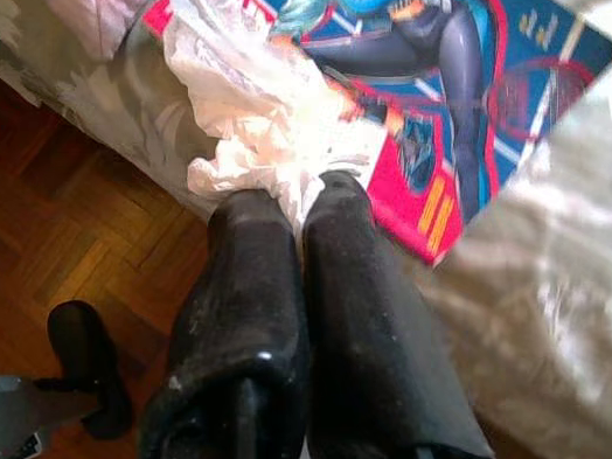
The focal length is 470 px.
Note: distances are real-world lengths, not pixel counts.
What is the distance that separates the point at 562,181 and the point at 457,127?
6.9 centimetres

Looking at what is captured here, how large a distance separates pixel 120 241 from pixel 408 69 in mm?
545

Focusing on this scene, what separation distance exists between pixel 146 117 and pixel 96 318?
47.6cm

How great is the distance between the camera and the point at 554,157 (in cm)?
26.1

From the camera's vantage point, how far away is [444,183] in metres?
0.246

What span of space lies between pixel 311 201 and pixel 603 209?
0.247m

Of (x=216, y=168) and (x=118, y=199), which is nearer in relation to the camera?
(x=216, y=168)

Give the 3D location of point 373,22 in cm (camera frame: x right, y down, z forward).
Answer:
(3.4, -10.7, 24.4)

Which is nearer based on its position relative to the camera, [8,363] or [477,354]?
[477,354]

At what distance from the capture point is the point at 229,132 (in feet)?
0.324

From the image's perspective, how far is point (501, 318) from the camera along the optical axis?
0.916ft

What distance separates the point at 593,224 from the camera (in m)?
0.265

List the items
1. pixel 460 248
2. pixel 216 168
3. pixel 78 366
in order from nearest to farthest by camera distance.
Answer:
pixel 216 168
pixel 460 248
pixel 78 366

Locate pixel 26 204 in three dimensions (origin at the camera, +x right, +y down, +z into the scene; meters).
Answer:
(-0.415, -0.036, 0.668)

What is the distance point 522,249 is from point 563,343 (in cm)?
6.6

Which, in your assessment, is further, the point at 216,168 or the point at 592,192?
the point at 592,192

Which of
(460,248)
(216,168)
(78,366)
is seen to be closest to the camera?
(216,168)

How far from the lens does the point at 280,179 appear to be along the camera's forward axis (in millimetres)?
82

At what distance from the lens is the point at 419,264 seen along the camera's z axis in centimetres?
26.8

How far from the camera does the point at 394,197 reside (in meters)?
0.245

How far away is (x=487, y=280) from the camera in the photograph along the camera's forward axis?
0.268m

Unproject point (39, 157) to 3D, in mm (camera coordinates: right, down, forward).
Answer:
(-397, -108, 671)

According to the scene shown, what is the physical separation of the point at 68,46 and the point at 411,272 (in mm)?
240
